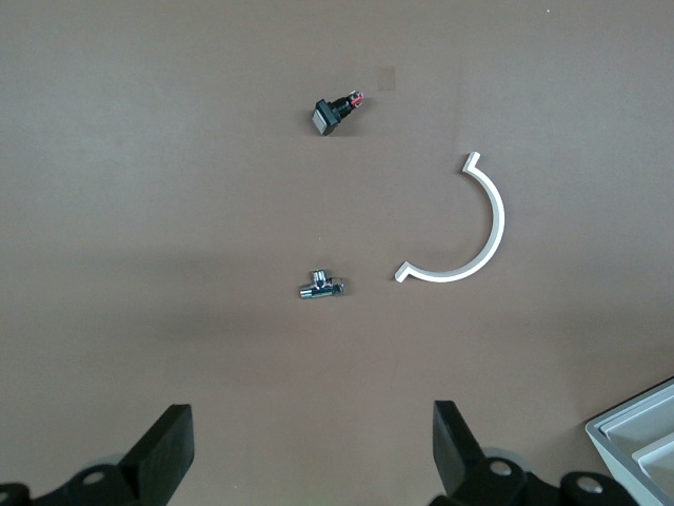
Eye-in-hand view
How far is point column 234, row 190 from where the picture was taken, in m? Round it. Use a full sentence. Point column 234, row 190 is at a depth of 0.55m.
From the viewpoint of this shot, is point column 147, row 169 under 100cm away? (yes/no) yes
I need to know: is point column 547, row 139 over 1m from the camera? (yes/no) no
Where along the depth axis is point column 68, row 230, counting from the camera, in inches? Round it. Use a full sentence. From the lens, point column 68, row 230 is about 22in away.
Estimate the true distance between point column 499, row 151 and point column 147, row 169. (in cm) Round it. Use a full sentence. In the real scene, point column 499, row 151 and point column 147, row 169 are separated by 47cm, point to point.
